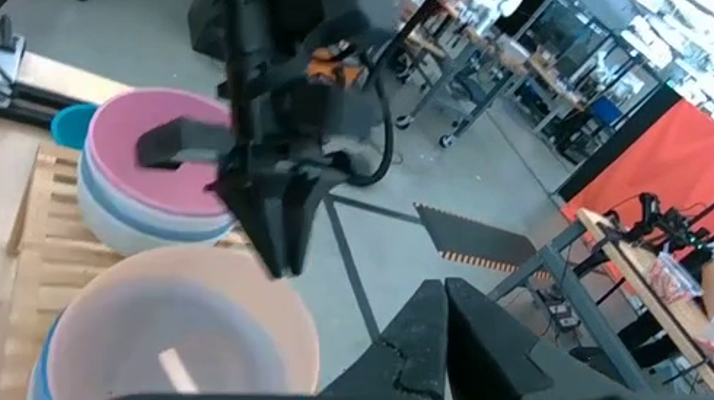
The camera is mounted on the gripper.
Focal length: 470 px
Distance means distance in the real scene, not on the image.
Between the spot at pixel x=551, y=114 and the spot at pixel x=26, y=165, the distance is five hundred ninety centimetres.
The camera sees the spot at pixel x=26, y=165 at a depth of sixty-nine centimetres.
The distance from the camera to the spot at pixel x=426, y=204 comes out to three hundred thirty centimetres.
